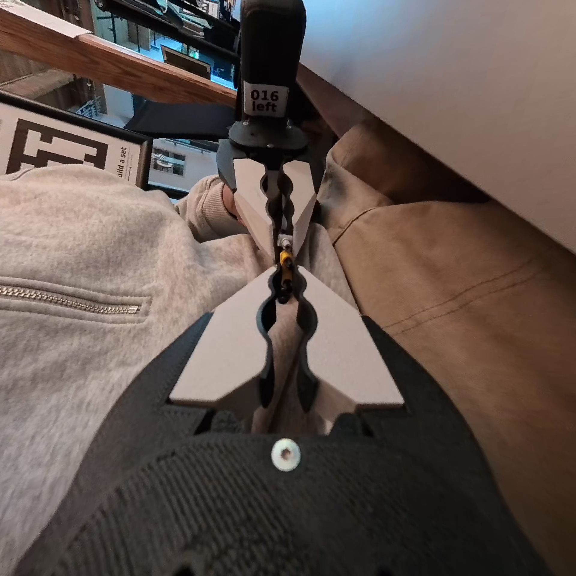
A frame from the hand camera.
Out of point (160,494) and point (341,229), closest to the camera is point (160,494).
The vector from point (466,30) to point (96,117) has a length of 658 cm.
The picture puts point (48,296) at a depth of 15 cm.
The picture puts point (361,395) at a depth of 7 cm.
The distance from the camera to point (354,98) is 16 cm.
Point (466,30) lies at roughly 9 cm from the camera.
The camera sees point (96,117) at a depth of 457 cm.
